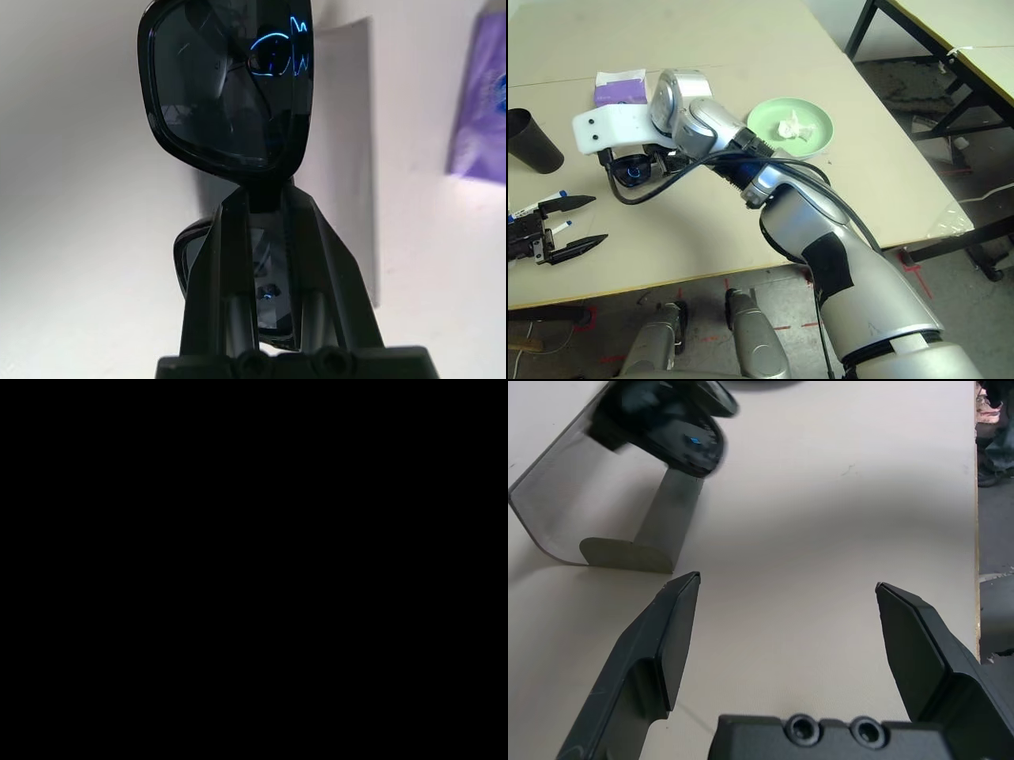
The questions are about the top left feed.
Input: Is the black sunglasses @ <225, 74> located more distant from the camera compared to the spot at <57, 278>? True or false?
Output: false
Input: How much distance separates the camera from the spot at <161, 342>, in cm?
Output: 22.0 centimeters
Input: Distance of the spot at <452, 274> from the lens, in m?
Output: 0.319 meters
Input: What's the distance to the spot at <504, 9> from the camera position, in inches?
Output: 11.1 inches
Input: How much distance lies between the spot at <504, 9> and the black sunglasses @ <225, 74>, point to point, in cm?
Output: 28.0 centimeters
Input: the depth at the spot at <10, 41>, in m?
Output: 0.161 meters
